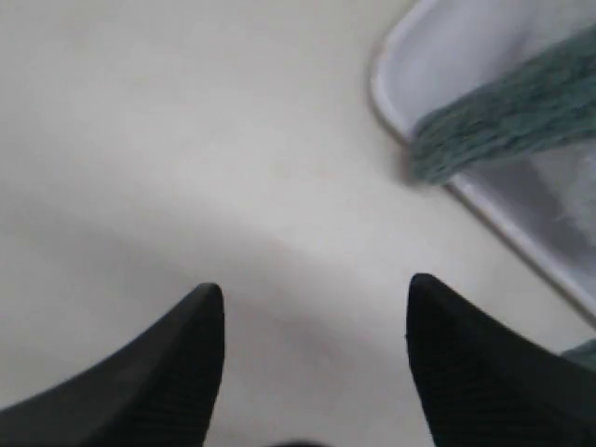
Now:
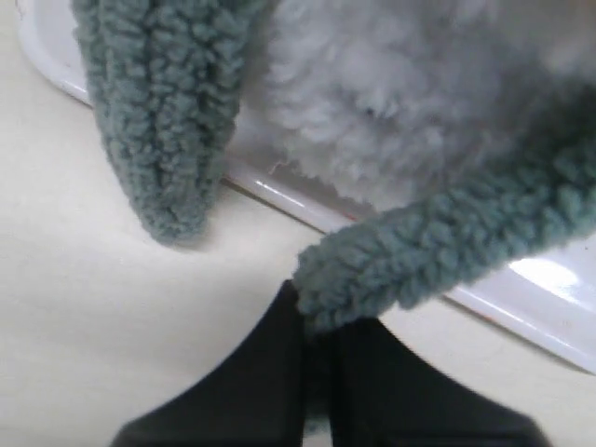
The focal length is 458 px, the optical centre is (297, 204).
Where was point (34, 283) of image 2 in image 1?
[337, 248]
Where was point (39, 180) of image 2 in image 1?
[349, 179]
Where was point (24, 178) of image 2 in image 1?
[340, 176]
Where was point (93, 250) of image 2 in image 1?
[376, 235]
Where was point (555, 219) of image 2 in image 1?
out of view
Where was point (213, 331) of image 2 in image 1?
hidden
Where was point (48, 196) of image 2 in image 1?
[353, 191]
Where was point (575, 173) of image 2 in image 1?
out of view
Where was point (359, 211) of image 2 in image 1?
[557, 246]
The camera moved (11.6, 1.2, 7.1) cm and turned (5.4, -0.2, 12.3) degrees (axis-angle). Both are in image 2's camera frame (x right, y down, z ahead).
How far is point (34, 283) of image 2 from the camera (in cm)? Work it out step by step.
Match in image 1: (337, 248)
Lens distortion: small
Without the rotation = (337, 248) rotated by (-5.4, 0.2, -12.3) degrees = (352, 282)
Parallax in x = 352 - 34 = 318 px
Pixels from centre = 352 - 297 = 55 px
Depth = (focal length × move right - pixels from centre × move ahead) / parallax = (458 × 11.6 - 55 × 7.1) / 318 = (5312.8 - 390.5) / 318 = 4922.3 / 318 = 15.5 cm
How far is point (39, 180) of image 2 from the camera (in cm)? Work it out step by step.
Match in image 1: (349, 179)
Lens distortion: small
Without the rotation = (349, 179) rotated by (-5.4, 0.2, -12.3) degrees = (349, 211)
Parallax in x = 349 - 39 = 310 px
Pixels from centre = 349 - 297 = 52 px
Depth = (focal length × move right - pixels from centre × move ahead) / parallax = (458 × 11.6 - 52 × 7.1) / 310 = (5312.8 - 369.2) / 310 = 4943.6 / 310 = 15.9 cm
